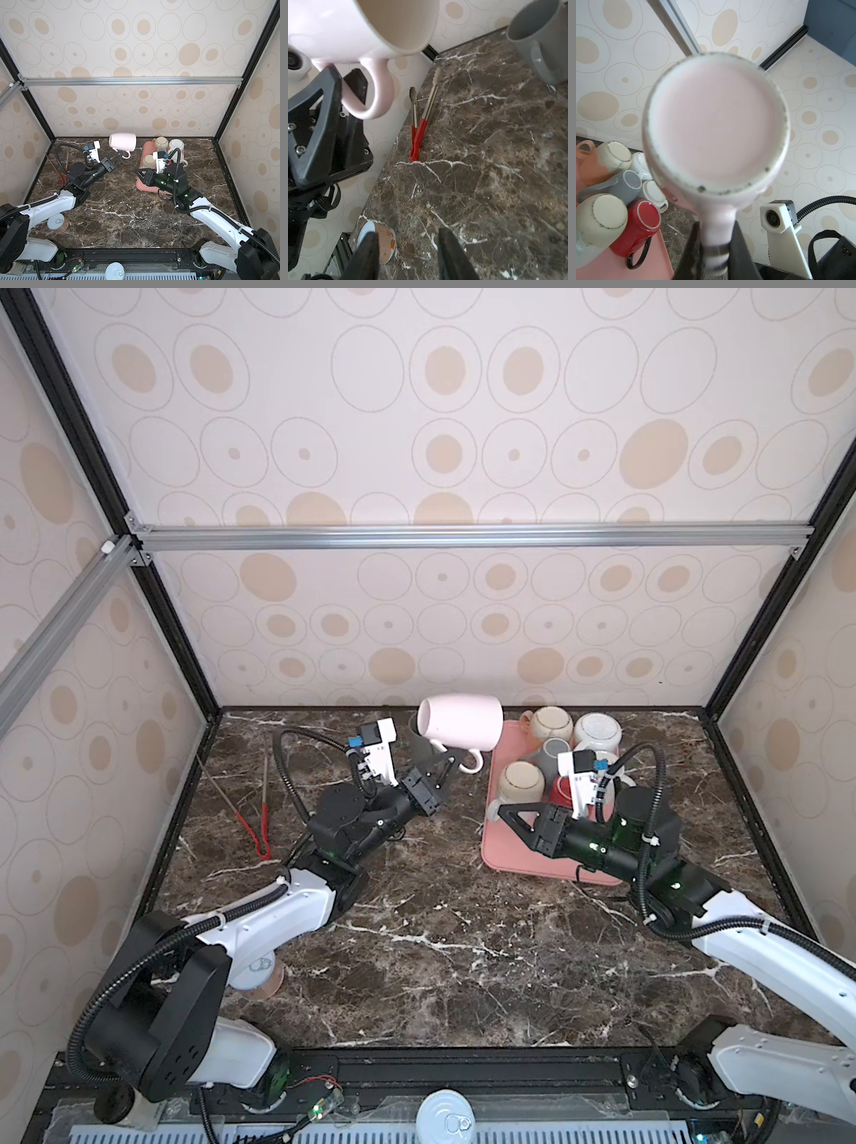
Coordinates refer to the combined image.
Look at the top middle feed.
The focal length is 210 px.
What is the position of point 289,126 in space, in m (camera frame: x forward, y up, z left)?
(0.153, 0.010, 0.111)

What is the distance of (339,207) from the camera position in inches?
27.83

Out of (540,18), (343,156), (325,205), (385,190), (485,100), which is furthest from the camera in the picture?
(385,190)

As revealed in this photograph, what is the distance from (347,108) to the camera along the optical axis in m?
0.129

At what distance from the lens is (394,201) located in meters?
0.578

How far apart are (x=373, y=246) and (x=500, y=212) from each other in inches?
12.09

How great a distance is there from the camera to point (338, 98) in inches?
5.11

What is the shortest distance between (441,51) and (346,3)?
0.794m

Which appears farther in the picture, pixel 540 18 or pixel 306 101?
pixel 540 18

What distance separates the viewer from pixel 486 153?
42.3 centimetres

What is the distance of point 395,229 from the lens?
20.62 inches

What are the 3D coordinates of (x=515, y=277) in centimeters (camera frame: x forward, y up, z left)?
(30.2, -17.1, -11.4)

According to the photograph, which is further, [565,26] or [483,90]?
[483,90]

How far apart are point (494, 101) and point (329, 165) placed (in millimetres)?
393

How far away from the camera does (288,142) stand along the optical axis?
0.503 ft

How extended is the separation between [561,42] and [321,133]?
34.9 centimetres

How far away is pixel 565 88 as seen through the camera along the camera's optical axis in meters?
0.362

